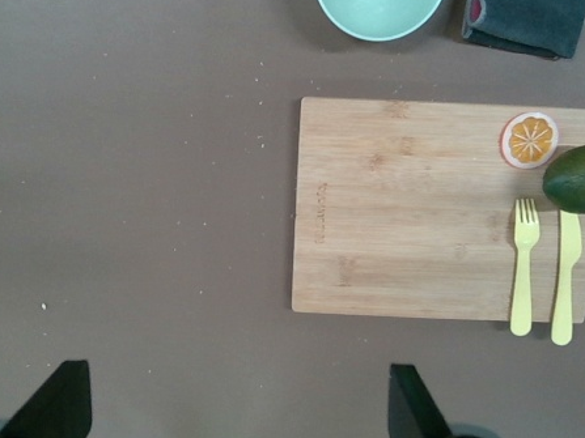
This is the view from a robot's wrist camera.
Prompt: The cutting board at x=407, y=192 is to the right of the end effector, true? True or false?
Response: true

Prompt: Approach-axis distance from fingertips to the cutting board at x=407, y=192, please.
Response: 0.369 meters

